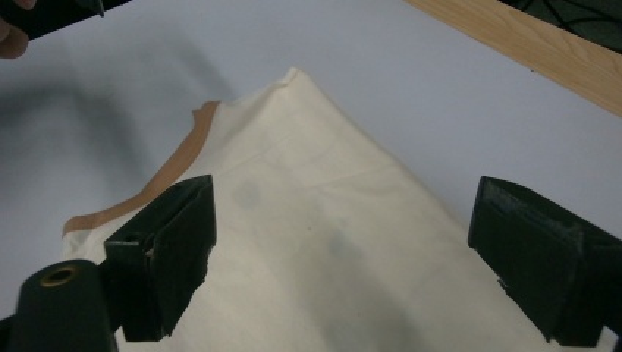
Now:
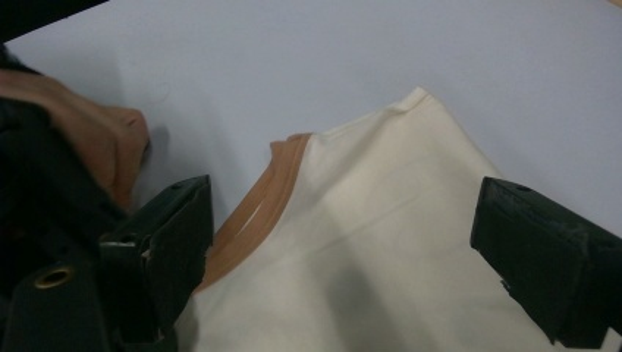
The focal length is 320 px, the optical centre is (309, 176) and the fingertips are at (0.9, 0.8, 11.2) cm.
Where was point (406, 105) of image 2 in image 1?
[287, 79]
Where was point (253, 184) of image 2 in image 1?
[180, 142]
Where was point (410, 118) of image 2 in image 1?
[290, 88]
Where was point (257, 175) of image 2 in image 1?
[183, 135]
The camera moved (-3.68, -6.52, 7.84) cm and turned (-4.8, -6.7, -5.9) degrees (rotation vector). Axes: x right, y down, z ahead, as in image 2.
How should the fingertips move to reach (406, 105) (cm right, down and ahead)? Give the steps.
Same point in image 1: (287, 79)
Lens distortion: small
With the camera's turn undone = (287, 79) rotated by (4.8, 6.7, 5.9) degrees = (336, 49)
Parallax in x = 336 - 406 = -70 px
Pixels from centre = 336 - 309 = 27 px
Depth = (focal length × move right - pixels from centre × move ahead) / parallax = (320 × (-3.68) - 27 × 7.84) / (-70) = (-1177.6 - 211.68) / (-70) = -1389.28 / (-70) = 19.8 cm
Right of the camera = (x - centre x) × depth / focal length = (406 - 309) × 19.8 / 320 = 6.0 cm
Down from the camera = (y - centre y) × depth / focal length = (105 - 176) × 19.8 / 320 = -4.4 cm
From the fingertips = (right, down, depth) - fingertips = (6.0, -4.4, 19.8) - (0.9, 0.8, 11.2) = (5.1, -5.2, 8.6) cm
If I closed now, would that point be between the fingertips? no
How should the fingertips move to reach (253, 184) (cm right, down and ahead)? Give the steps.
Same point in image 1: (180, 142)
Lens distortion: small
With the camera's turn undone = (180, 142) rotated by (4.8, 6.7, 5.9) degrees = (226, 105)
Parallax in y = 105 - 184 = -79 px
Pixels from centre = 105 - 176 = -71 px
Depth = (focal length × move down - pixels from centre × move ahead) / parallax = (320 × (-6.52) - (-71) × 7.84) / (-79) = (-2086.4 - (-556.64)) / (-79) = -1529.76 / (-79) = 19.4 cm
Right of the camera = (x - centre x) × depth / focal length = (253 - 309) × 19.4 / 320 = -3.4 cm
Down from the camera = (y - centre y) × depth / focal length = (184 - 176) × 19.4 / 320 = 0.5 cm
From the fingertips = (right, down, depth) - fingertips = (-3.4, 0.5, 19.4) - (0.9, 0.8, 11.2) = (-4.3, -0.3, 8.2) cm
If I closed now, would that point be between the fingertips? no
